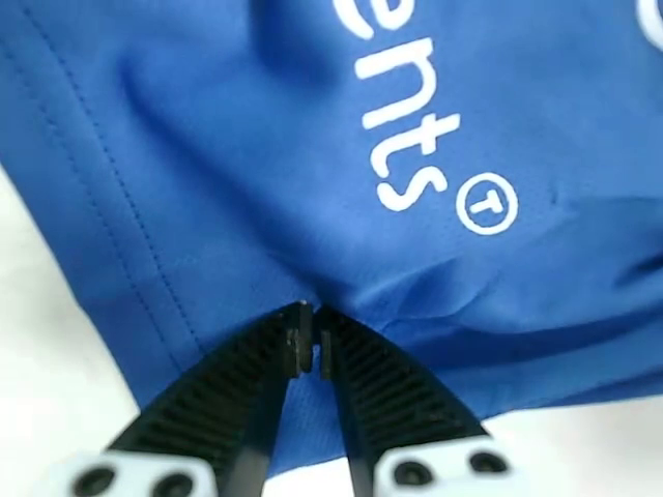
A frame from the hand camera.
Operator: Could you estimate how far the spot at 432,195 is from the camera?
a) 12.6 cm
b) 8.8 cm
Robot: a) 12.6 cm
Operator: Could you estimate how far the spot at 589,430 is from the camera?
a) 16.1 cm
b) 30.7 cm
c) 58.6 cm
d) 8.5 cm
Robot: a) 16.1 cm
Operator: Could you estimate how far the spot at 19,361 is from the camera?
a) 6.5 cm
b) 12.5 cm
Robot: b) 12.5 cm
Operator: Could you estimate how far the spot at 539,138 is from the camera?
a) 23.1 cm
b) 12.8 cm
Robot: b) 12.8 cm
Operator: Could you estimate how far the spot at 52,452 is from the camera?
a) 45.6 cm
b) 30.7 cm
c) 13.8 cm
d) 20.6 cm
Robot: c) 13.8 cm
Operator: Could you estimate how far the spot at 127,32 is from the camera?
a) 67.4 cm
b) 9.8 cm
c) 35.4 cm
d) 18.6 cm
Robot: b) 9.8 cm
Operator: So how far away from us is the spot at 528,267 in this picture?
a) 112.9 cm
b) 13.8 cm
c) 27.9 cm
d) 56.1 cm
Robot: b) 13.8 cm
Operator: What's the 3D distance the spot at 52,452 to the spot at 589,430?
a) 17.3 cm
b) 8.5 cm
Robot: a) 17.3 cm
